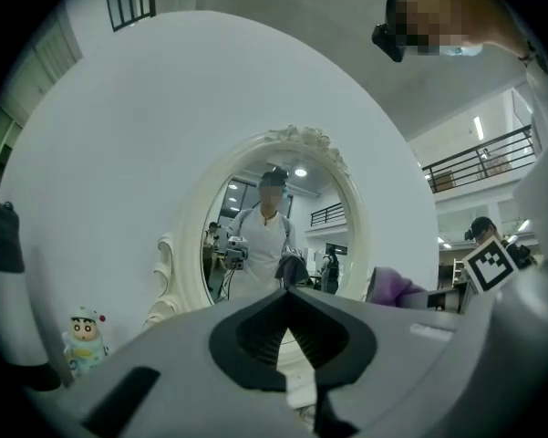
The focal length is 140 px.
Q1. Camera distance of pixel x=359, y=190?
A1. The camera is 45 cm from pixel x=359, y=190.

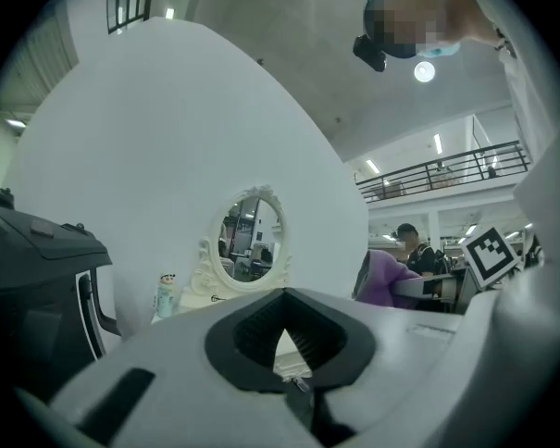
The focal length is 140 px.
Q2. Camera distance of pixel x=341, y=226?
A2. The camera is 147 cm from pixel x=341, y=226.

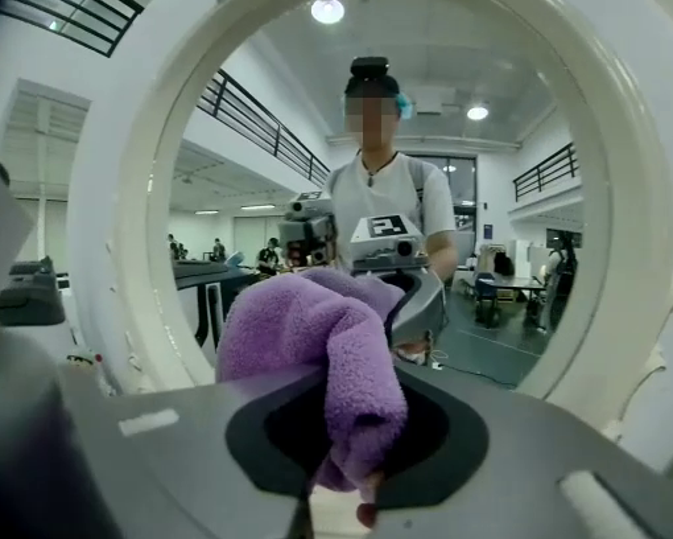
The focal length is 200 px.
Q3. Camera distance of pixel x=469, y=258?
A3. The camera is 502 cm from pixel x=469, y=258.

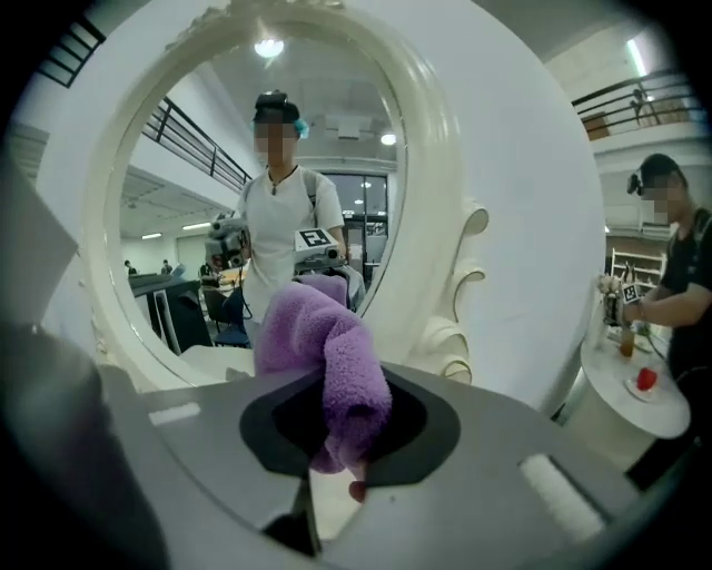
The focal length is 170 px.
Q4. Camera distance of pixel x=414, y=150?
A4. The camera is 15 cm from pixel x=414, y=150.

